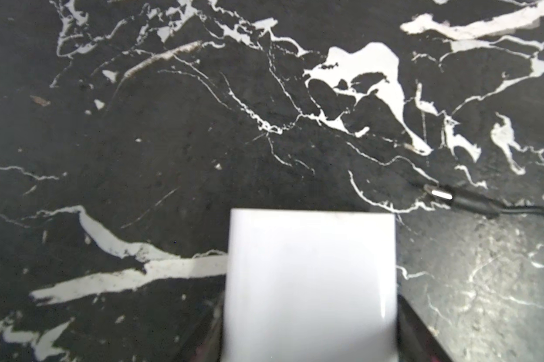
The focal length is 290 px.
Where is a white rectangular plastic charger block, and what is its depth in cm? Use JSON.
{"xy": [310, 358], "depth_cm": 6.9}
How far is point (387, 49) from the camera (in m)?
0.122
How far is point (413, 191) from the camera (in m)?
0.111
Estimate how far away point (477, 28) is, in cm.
12.4
